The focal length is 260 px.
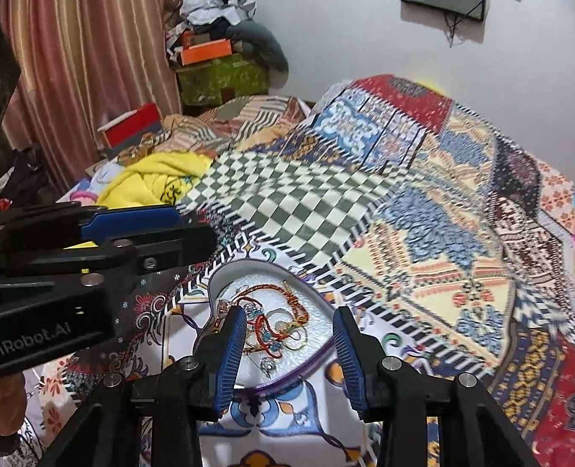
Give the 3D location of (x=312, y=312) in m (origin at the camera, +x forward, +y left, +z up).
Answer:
(0.174, -0.017, -0.054)

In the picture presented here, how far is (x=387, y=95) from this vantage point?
20.42 inches

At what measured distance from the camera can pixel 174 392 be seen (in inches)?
2.27

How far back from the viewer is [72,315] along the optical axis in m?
0.045

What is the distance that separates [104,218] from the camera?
10.6cm

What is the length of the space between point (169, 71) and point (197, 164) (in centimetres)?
142.3

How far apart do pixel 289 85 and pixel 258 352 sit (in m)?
1.728

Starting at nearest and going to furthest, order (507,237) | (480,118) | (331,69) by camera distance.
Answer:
1. (507,237)
2. (480,118)
3. (331,69)

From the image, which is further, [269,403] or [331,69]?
[331,69]

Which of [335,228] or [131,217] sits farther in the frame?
[335,228]

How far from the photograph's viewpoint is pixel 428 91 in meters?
0.537

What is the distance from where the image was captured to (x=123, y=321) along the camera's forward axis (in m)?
0.210

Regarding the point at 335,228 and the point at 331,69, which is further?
the point at 331,69

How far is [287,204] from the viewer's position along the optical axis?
9.89 inches

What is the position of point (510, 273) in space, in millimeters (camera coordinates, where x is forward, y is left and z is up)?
(203, -242, -38)

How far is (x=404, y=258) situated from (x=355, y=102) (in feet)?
1.417

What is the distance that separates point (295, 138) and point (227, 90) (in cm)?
86.1

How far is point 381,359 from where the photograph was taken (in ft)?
0.247

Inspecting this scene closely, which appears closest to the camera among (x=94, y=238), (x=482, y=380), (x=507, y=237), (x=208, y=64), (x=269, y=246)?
(x=94, y=238)

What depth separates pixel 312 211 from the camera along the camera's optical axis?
250mm

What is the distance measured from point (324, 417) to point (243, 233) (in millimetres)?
179

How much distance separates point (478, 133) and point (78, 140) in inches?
73.10

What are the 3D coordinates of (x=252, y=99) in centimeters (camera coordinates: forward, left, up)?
(100.3, 14.7, 57.2)
